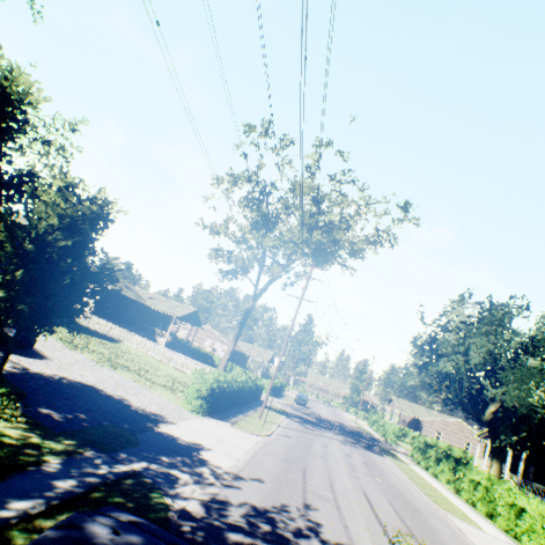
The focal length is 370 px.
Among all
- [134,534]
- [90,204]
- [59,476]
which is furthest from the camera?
[90,204]

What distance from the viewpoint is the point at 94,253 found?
389 inches

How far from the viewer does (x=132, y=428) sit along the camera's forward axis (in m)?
12.6

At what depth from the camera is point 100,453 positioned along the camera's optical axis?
30.6 feet

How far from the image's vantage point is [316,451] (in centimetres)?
2130

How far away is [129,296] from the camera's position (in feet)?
145

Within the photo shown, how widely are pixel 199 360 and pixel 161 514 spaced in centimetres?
5017

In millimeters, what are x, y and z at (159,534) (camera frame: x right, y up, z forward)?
(-1410, -3260, 4490)

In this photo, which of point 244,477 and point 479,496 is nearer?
point 244,477

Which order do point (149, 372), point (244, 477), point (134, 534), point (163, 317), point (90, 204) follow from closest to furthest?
point (134, 534) → point (90, 204) → point (244, 477) → point (149, 372) → point (163, 317)

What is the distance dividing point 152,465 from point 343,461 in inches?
590

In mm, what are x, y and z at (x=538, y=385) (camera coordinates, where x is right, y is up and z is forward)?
(15972, -6877, 22052)

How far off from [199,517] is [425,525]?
34.7ft

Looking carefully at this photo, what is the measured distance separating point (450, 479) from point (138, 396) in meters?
24.4

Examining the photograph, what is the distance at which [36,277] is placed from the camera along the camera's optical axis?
887 cm

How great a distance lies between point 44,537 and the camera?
2.96 metres

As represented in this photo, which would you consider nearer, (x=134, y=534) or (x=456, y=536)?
(x=134, y=534)

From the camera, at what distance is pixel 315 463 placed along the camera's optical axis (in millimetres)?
17953

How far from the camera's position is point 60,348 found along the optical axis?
19.5m

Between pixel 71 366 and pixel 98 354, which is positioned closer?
pixel 71 366

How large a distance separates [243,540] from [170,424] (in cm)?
842

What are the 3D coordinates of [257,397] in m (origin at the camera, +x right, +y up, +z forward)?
(-1.54, -12.76, 37.07)

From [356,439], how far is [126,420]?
29151mm
